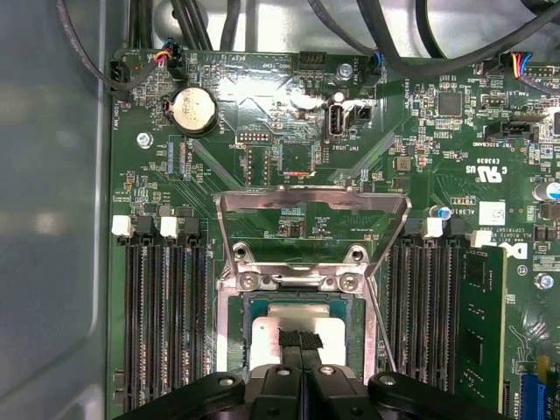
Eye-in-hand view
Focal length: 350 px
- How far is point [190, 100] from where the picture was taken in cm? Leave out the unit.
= 16.0
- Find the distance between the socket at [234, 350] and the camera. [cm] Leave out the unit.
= 16.5
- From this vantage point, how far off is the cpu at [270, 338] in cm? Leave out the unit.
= 15.8
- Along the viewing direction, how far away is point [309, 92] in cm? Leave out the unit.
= 16.7
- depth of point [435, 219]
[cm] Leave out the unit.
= 15.0
